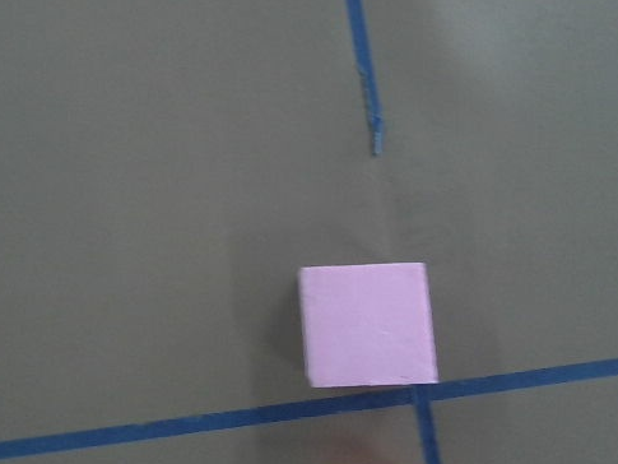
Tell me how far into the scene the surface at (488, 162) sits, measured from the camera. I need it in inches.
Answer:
15.5 inches
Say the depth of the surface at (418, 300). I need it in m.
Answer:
0.314 meters
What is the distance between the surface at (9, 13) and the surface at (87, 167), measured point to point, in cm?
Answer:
12.1 centimeters
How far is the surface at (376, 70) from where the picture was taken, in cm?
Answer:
40.1 centimeters
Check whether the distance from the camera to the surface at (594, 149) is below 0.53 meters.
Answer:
yes
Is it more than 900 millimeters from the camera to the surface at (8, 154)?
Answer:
no
